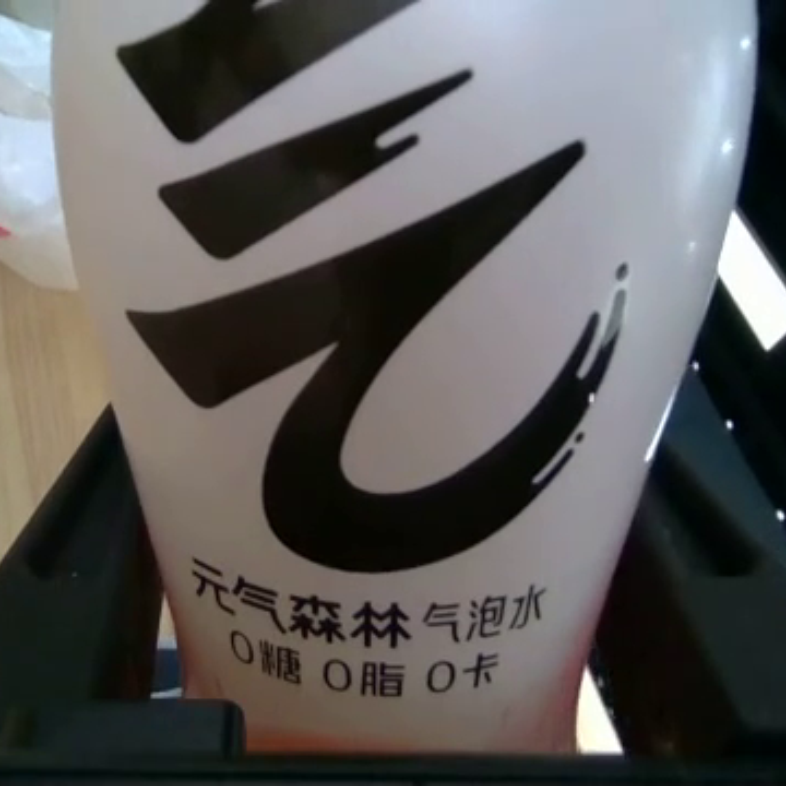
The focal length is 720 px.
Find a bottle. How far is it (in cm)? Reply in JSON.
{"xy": [400, 188], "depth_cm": 5.2}
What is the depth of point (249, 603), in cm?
7.6
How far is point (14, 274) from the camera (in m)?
0.30
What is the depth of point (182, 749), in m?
0.06
